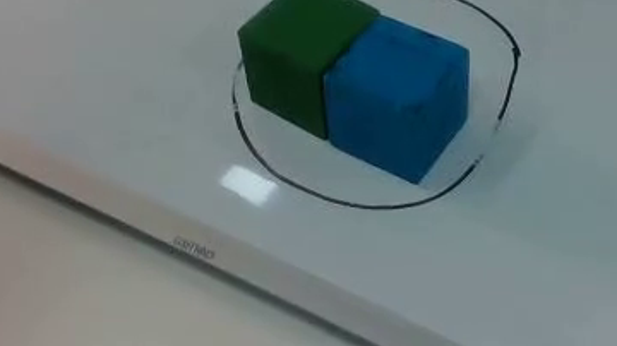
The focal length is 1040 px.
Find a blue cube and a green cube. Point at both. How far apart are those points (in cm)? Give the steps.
Blue cube: at (398, 88), depth ≈ 46.0 cm
Green cube: at (292, 41), depth ≈ 48.3 cm
Offset in the image plane ≈ 5.5 cm
Depth offset = 48.3 - 46.0 = 2.3 cm
Distance = √(offset in the image plane² + depth offset²) = √(5.5² + 2.3²) = 6.0 cm
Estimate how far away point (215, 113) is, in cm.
52.3
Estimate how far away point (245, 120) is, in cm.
52.0
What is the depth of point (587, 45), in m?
0.55
